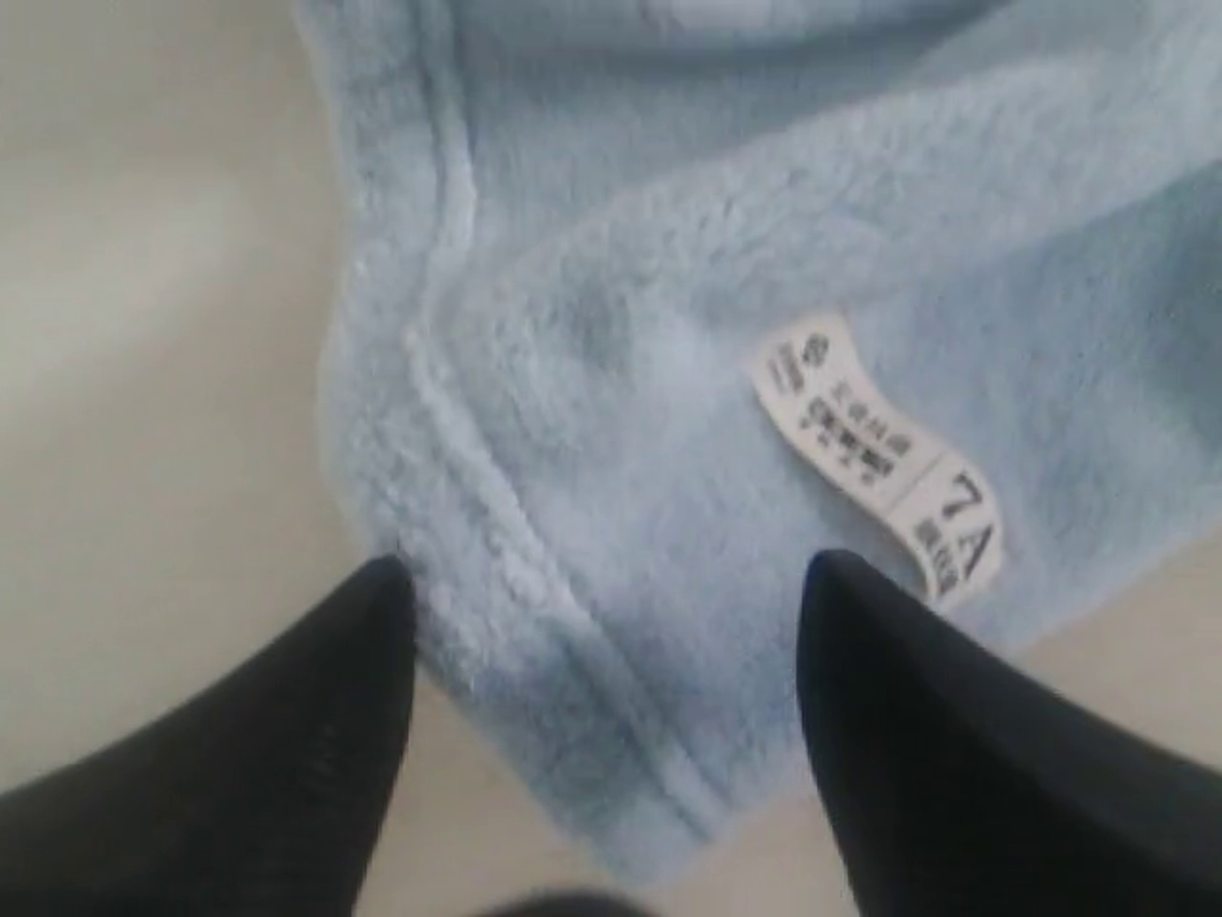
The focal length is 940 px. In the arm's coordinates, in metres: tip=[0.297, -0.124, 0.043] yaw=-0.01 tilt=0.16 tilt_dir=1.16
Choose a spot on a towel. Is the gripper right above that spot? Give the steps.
Towel: pixel (604, 191)
Going straight down, the gripper lands at: (600, 541)
Gap right in the image ~ 0.000 m
Gap up in the image ~ 0.060 m
Image right, in the arm's axes = (cos(yaw), sin(yaw)) = (cos(-0.01), sin(-0.01)) = (1.000, -0.010)
Image up, in the arm's axes = (-sin(yaw), cos(yaw)) = (0.010, 1.000)
Move = gap right * image right + gap up * image up = 0.000 * (1.000, -0.010) + 0.060 * (0.010, 1.000) = (0.001, 0.060) m
Goal = tip + move = (0.297, -0.124) + (0.001, 0.060) = (0.298, -0.064) m
Distance to move = sqrt(0.001**2 + 0.060**2) = 0.060 m
Lined up (within 0.02 m)? 0.060 >= 0.02, so no
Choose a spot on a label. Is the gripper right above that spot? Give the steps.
Label: pixel (936, 501)
Going straight down, the gripper lands at: (600, 541)
Gap right in the image ~ 0.059 m
Gap up in the image ~ 0.008 m
Image right, in the arm's axes = (cos(yaw), sin(yaw)) = (cos(-0.01), sin(-0.01)) = (1.000, -0.010)
Image up, in the arm's axes = (-sin(yaw), cos(yaw)) = (0.010, 1.000)
Move = gap right * image right + gap up * image up = 0.059 * (1.000, -0.010) + 0.008 * (0.010, 1.000) = (0.059, 0.007) m
Goal = tip + move = (0.297, -0.124) + (0.059, 0.007) = (0.356, -0.117) m
Distance to move = sqrt(0.059**2 + 0.007**2) = 0.059 m
Lined up (within 0.02 m)? 0.059 >= 0.02, so no
